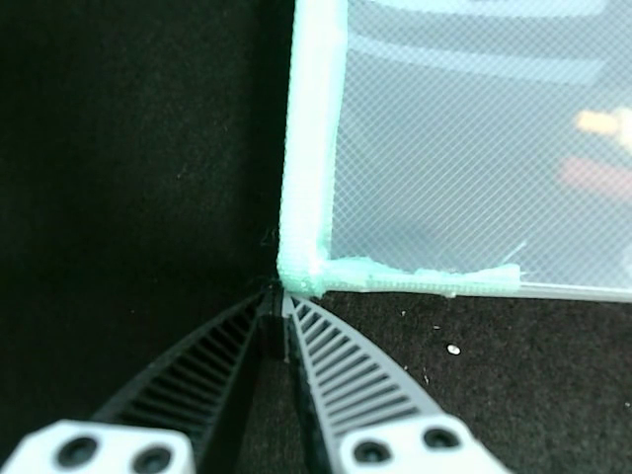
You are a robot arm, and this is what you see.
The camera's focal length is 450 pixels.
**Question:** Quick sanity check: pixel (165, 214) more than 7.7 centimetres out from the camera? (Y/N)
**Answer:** Y

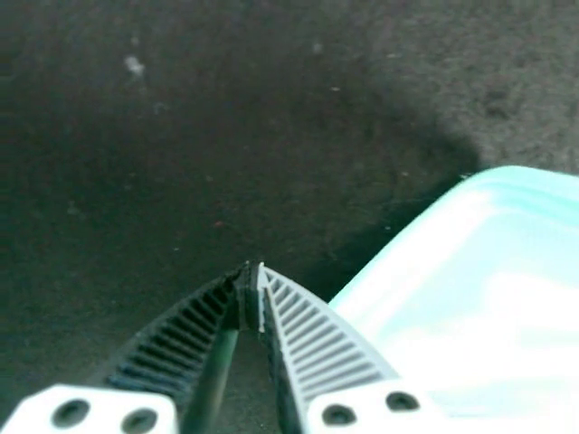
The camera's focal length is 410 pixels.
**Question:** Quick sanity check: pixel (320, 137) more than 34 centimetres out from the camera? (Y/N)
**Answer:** N

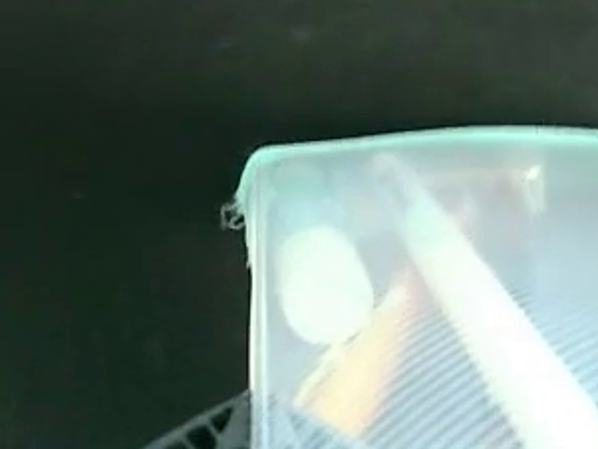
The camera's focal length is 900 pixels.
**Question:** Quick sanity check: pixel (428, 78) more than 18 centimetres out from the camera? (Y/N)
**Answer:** Y

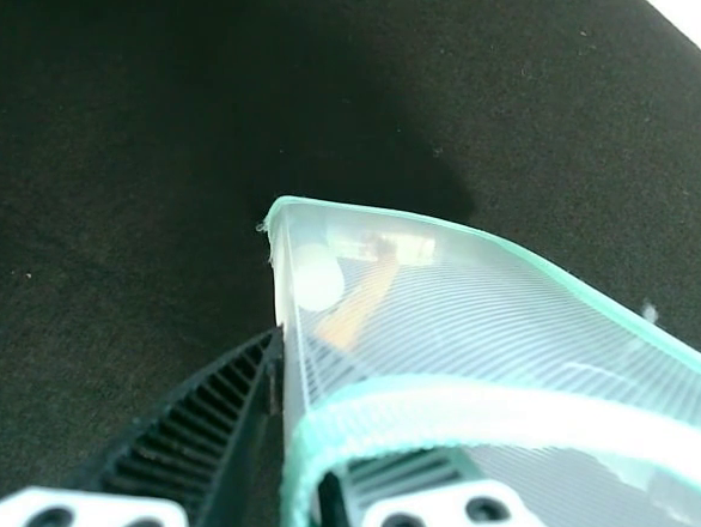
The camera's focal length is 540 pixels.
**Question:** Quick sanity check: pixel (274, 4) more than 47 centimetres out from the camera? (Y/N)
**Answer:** N

